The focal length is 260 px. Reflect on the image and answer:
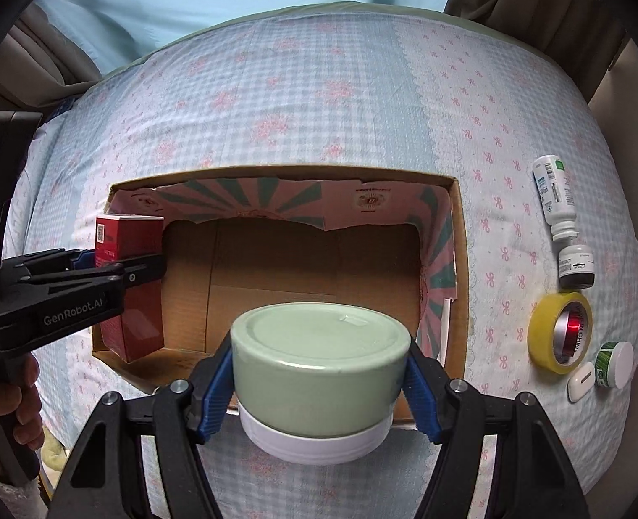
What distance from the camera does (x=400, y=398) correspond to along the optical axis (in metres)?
0.16

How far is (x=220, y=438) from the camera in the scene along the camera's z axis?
8.98 inches

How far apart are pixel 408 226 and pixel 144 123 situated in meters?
0.45

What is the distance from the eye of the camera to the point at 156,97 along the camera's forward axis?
0.34m

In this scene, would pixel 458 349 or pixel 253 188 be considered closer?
pixel 458 349

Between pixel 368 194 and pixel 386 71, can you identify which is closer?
pixel 368 194

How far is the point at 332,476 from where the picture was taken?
0.677 ft

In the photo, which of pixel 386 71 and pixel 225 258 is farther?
pixel 386 71

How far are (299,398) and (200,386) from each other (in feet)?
0.11

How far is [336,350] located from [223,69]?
1.514 ft

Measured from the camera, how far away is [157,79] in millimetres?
356

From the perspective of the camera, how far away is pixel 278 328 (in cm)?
9.5

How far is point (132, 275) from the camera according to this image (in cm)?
12.9

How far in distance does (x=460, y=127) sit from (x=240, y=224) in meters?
0.29

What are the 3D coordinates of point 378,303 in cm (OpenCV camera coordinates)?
(5.6, 4.1, 23.9)

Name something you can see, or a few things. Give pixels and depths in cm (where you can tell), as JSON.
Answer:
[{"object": "white bottle", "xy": [554, 194]}, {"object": "yellow tape roll", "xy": [560, 332]}, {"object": "small green-labelled tub", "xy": [615, 364]}, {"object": "blue checked bedspread", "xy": [316, 106], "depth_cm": 28.6}, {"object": "small dark jar", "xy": [576, 266]}, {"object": "white earbud case", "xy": [582, 380]}]

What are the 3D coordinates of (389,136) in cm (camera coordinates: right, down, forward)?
(8.1, -14.3, 26.9)

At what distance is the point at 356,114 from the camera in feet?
0.91
